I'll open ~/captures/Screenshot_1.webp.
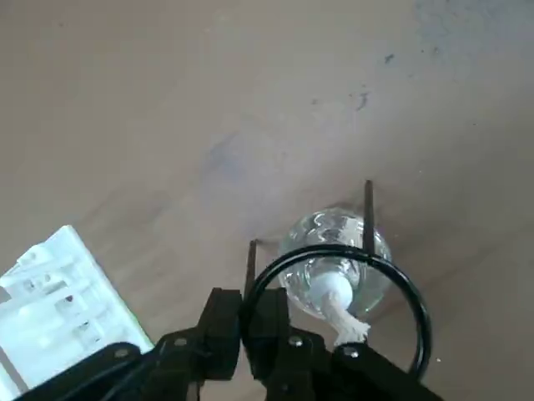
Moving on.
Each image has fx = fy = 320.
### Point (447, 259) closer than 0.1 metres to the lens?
no

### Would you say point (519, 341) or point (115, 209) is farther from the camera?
Farther: point (115, 209)

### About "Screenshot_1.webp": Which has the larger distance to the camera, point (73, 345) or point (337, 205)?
My answer is point (73, 345).

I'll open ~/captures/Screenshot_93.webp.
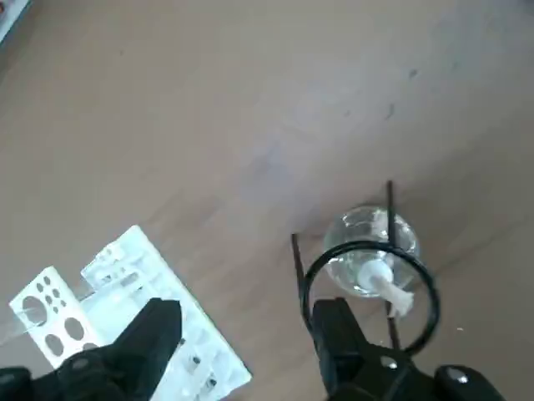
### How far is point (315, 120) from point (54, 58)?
0.303 metres or so.

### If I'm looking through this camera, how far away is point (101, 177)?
Depth: 0.371 metres.

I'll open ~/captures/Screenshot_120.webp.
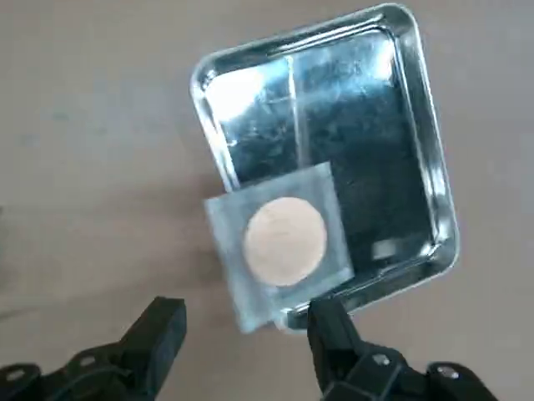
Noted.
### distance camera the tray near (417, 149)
About 0.324 metres.

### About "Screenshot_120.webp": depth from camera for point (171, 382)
About 0.320 metres.

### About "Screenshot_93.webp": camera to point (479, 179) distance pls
Point (479, 179) sits about 0.277 metres away.

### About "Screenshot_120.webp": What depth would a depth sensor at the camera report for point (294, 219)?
0.303 metres or so.

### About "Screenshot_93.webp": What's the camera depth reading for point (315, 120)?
I'd estimate 0.302 metres.

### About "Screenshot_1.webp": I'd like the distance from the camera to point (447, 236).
It's roughly 0.244 metres from the lens.

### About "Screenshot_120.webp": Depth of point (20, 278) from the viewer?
Around 0.277 metres.

